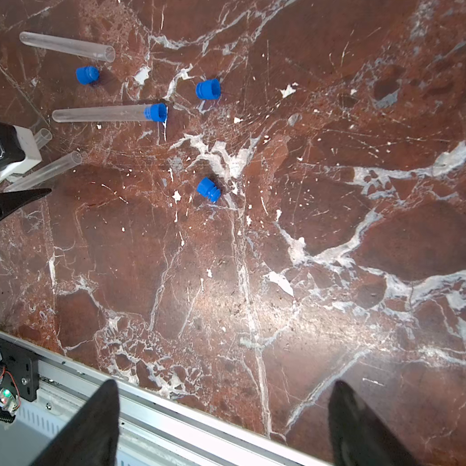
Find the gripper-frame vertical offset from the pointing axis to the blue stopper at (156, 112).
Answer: Up by 0.043 m.
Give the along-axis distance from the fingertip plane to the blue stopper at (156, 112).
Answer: 0.250 m.
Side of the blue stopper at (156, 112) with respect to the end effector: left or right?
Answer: Left.
